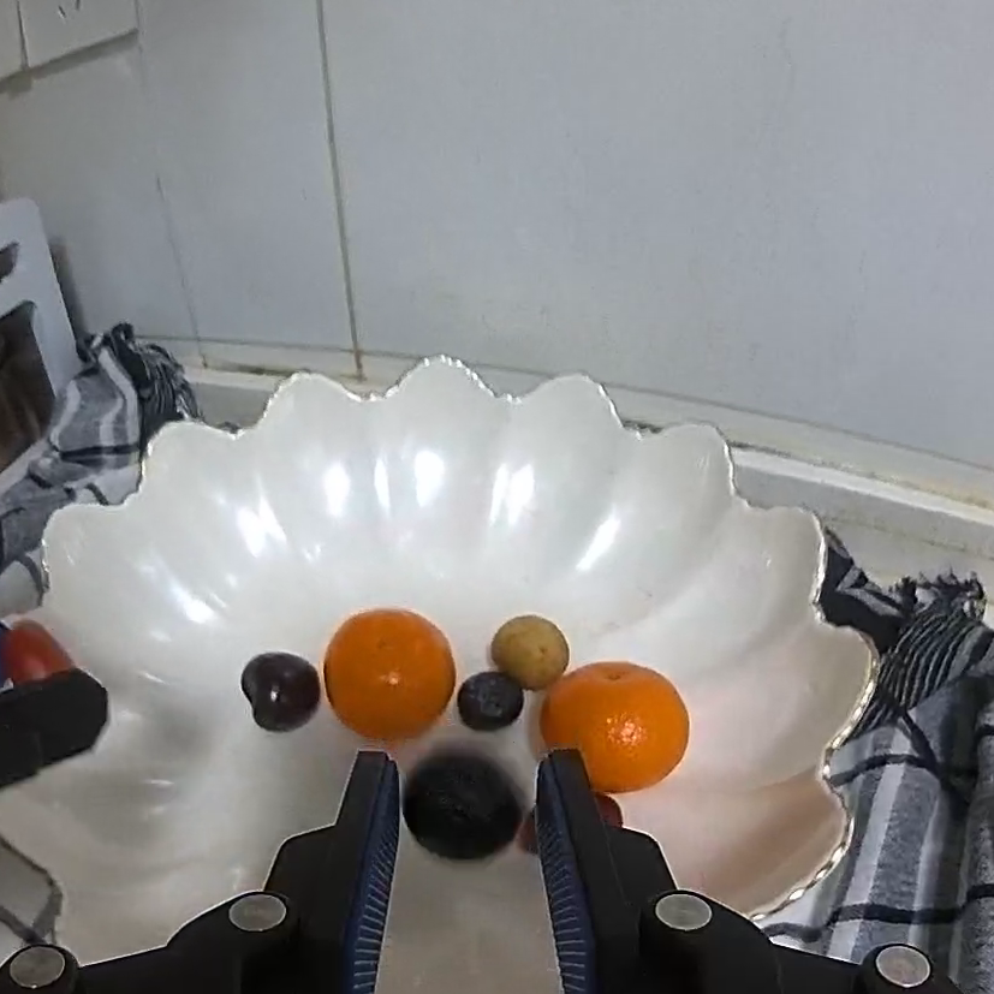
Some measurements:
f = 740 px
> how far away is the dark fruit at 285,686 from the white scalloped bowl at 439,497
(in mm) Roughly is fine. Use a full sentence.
Measured in 3D, the distance from the white scalloped bowl at 439,497 to the dark fruit at 285,686 is 116 mm.
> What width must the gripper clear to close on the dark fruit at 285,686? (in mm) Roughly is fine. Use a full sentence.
From the image, the width of the dark fruit at 285,686 is estimated at 26 mm.
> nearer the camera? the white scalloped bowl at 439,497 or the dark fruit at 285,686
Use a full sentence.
From the camera's viewpoint, the closer of the white scalloped bowl at 439,497 and the dark fruit at 285,686 is the dark fruit.
